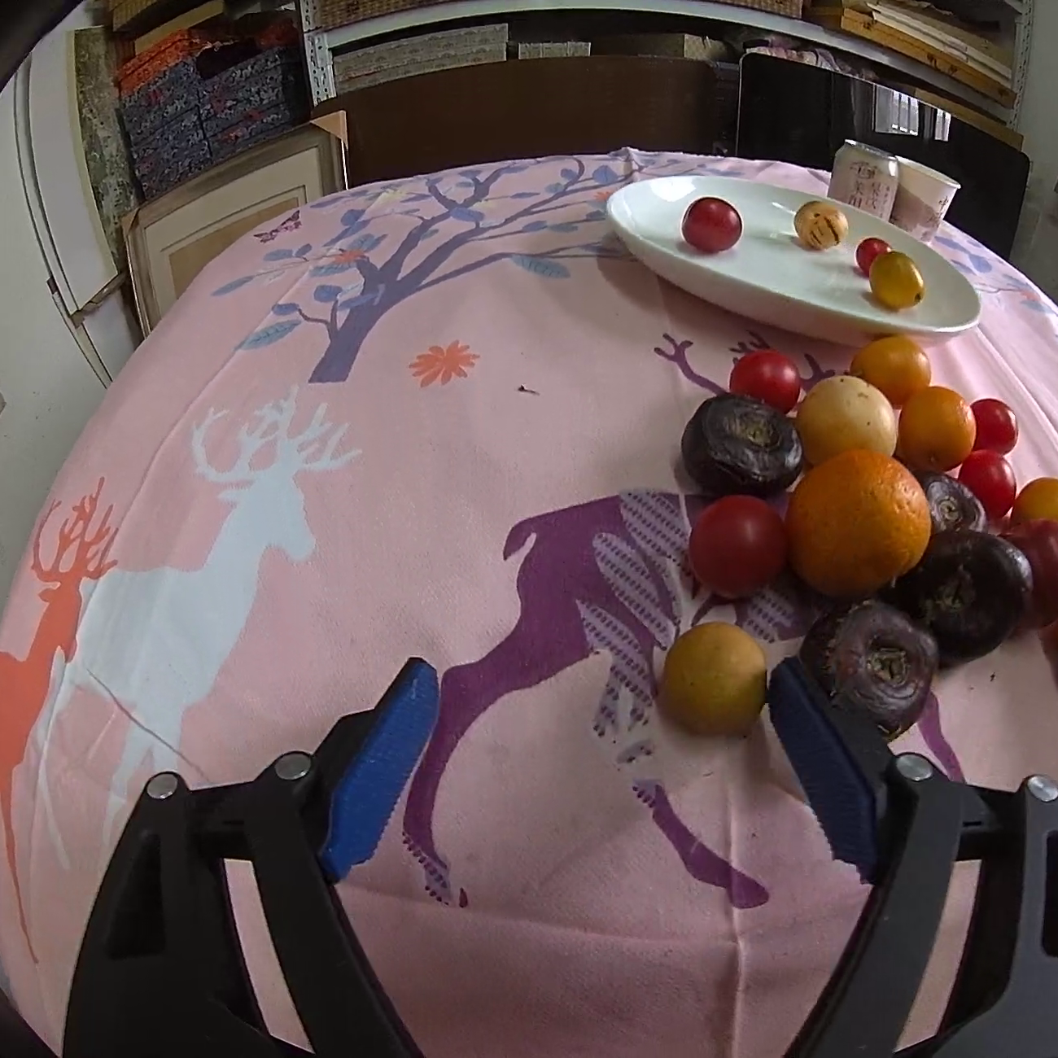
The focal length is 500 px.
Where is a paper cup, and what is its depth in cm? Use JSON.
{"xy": [927, 192], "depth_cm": 30.8}
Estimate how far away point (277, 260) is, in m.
0.318
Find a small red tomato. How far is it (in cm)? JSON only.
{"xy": [737, 538], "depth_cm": 13.6}
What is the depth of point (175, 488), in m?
0.166
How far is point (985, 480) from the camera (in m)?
0.159
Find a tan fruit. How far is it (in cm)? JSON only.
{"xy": [845, 413], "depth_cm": 15.8}
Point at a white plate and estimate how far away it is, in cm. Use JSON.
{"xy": [819, 310], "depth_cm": 19.2}
